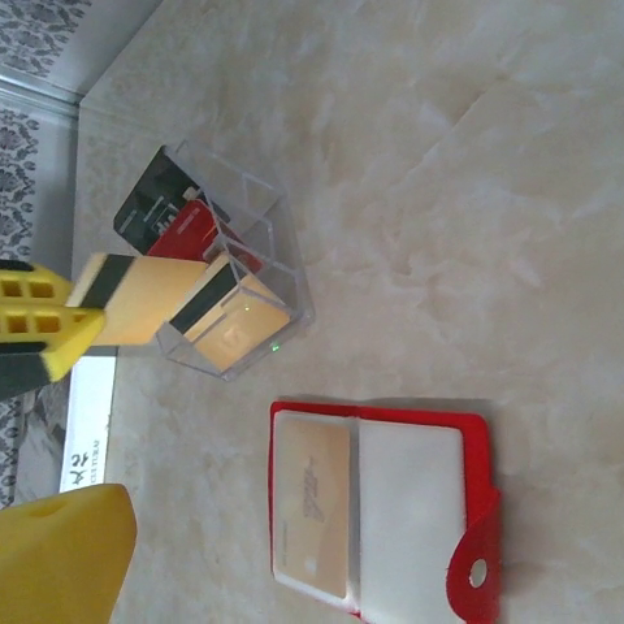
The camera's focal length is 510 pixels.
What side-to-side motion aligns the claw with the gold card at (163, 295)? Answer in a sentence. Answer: The lateral move that lines the hand up with the gold card at (163, 295) is 12 centimetres to the left.
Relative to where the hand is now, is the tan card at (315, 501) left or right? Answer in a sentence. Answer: Relative to the gripper, the tan card at (315, 501) is on the left.
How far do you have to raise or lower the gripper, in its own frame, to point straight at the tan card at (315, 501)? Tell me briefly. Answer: Shift 13 centimetres down.
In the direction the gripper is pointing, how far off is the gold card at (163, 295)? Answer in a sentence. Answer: The forward offset of the gold card at (163, 295) from the gripper's fingertips along the approach axis is 19 centimetres.
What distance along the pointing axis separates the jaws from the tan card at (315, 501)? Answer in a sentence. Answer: The approach-axis offset between the TCP and the tan card at (315, 501) is 13 centimetres.
